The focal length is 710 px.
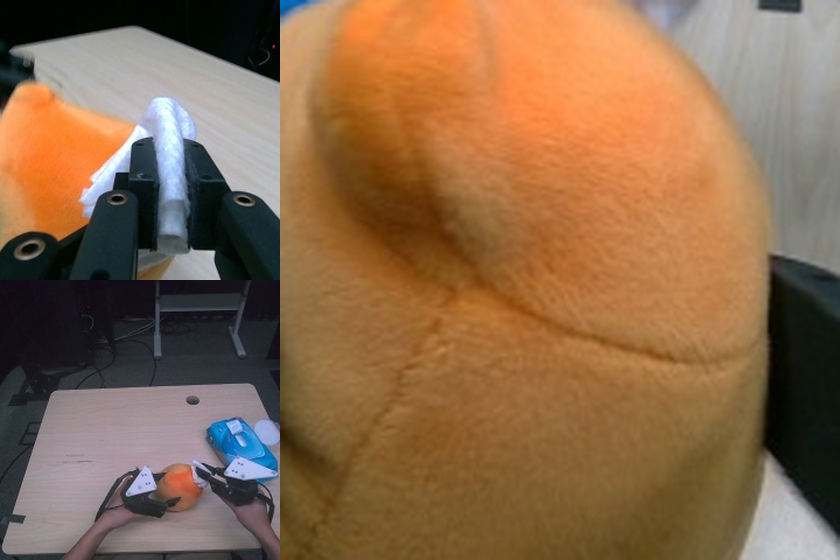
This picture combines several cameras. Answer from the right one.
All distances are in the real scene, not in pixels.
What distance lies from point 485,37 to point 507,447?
0.131 ft

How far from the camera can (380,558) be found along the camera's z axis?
0.228ft

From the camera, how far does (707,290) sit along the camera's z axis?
76mm

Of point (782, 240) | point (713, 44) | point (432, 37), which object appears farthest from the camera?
point (713, 44)

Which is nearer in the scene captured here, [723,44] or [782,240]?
[782,240]

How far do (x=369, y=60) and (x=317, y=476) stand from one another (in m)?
0.043

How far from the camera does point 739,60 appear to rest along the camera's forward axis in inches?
13.53

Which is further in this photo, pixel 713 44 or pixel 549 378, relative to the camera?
pixel 713 44

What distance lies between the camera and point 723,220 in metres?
0.078

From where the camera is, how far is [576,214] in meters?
0.069

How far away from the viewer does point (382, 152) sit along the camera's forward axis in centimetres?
6.6

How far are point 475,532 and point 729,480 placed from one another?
0.099ft

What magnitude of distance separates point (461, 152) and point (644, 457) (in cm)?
3.5

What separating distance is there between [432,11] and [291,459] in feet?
0.161

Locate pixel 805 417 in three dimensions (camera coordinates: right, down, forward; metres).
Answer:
(0.028, 0.016, 0.088)

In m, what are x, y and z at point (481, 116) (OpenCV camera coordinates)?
(-0.008, -0.016, 0.067)

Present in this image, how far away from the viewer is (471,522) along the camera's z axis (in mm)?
69

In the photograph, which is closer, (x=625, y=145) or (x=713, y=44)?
(x=625, y=145)

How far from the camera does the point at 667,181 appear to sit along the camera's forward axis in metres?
0.073

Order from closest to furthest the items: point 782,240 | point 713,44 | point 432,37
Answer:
1. point 432,37
2. point 782,240
3. point 713,44

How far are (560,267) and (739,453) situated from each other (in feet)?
0.105

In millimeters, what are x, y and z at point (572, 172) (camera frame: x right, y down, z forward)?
(1, -10, 69)

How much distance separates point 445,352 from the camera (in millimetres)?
67
